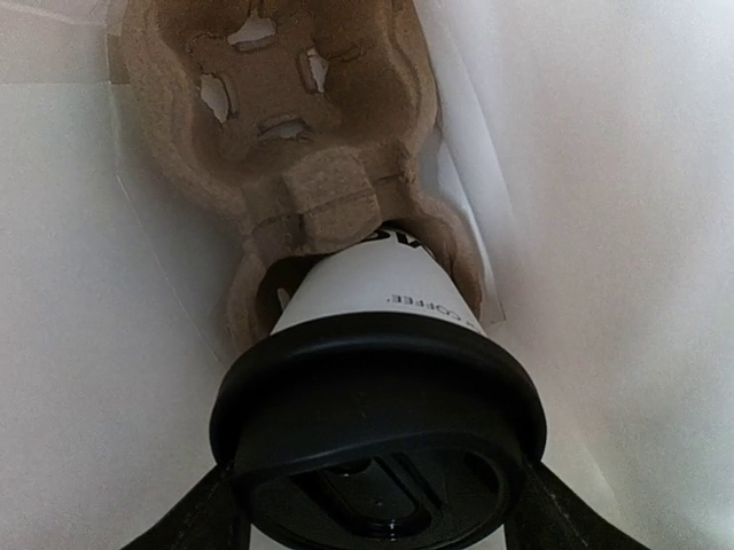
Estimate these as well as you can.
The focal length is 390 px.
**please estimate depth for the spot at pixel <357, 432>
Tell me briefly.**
Looks like 0.064 metres.

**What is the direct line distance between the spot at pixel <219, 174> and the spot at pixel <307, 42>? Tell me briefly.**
~0.063 metres

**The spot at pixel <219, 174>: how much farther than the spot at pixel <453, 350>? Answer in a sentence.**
It's 0.044 metres farther away.

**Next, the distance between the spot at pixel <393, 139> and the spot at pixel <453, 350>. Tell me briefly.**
Estimated: 0.088 metres.

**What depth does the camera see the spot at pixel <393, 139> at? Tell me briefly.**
Close to 0.136 metres.

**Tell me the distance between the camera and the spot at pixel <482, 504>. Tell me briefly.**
Roughly 0.079 metres.

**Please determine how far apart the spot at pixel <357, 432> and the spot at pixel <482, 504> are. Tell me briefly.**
Around 0.043 metres, point to point.

